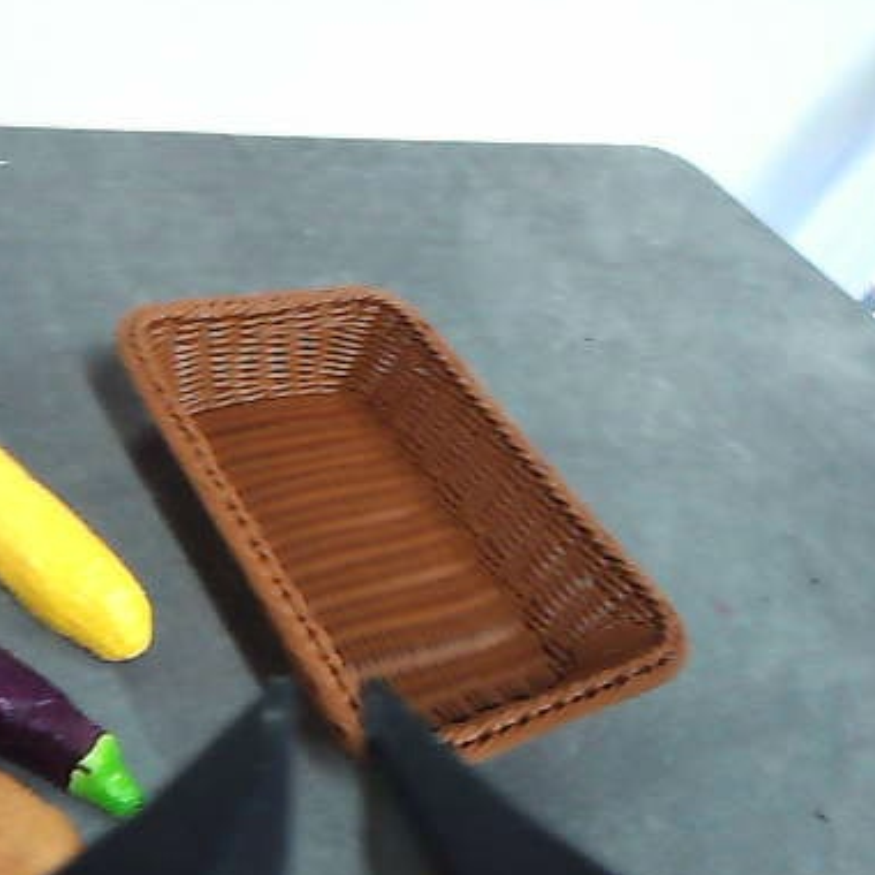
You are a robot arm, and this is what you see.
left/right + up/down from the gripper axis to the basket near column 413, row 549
0.048 m right and 0.152 m down
